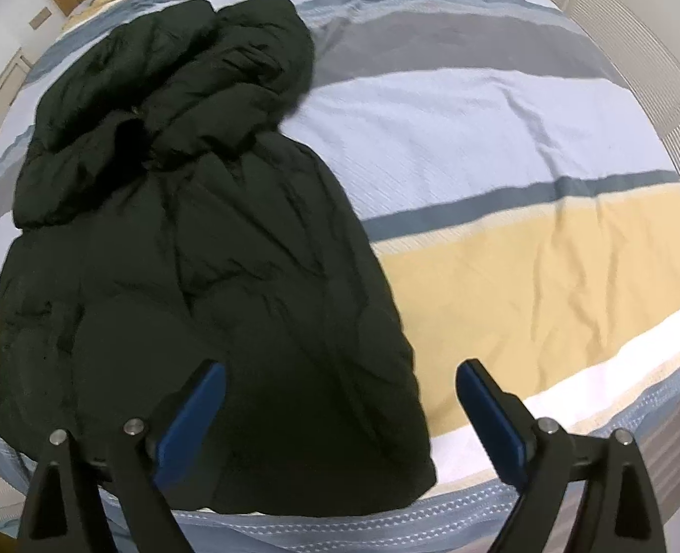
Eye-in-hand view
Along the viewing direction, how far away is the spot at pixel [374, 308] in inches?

8.0 inches from the camera.

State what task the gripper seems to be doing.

Folding a dark padded jacket

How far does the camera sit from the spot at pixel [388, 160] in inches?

10.6 inches or so.

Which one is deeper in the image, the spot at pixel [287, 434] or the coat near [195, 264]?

My answer is the coat near [195, 264].

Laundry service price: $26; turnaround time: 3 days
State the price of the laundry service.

$26

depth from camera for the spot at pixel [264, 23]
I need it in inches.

About 10.4 inches.

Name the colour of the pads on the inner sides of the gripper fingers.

Blue

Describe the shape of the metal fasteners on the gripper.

Round

